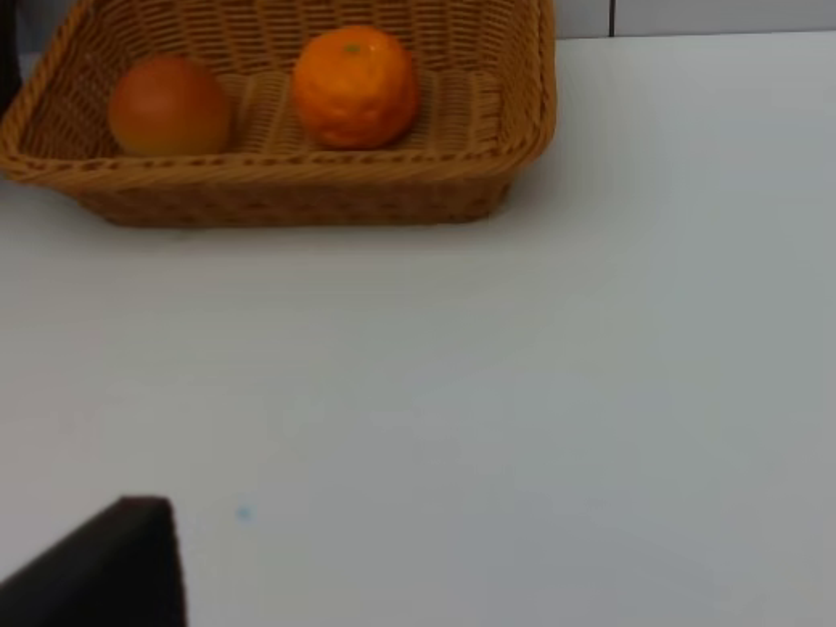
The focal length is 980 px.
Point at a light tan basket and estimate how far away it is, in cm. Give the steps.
Pixel: (539, 58)
Edges: (11, 109), (554, 92)
Span in the image = sqrt((554 - 11)^2 + (109 - 92)^2) = 543 px
Physical span: about 28.9 cm
Depth = focal length * physical span / span in the image = 980 * 28.9 / 543 = 52.2 cm
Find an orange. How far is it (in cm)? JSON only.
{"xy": [356, 86], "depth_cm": 55.0}
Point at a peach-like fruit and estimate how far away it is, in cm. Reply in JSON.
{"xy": [169, 108], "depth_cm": 53.9}
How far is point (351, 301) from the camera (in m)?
0.512
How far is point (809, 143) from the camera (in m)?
0.587
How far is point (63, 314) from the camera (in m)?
0.514
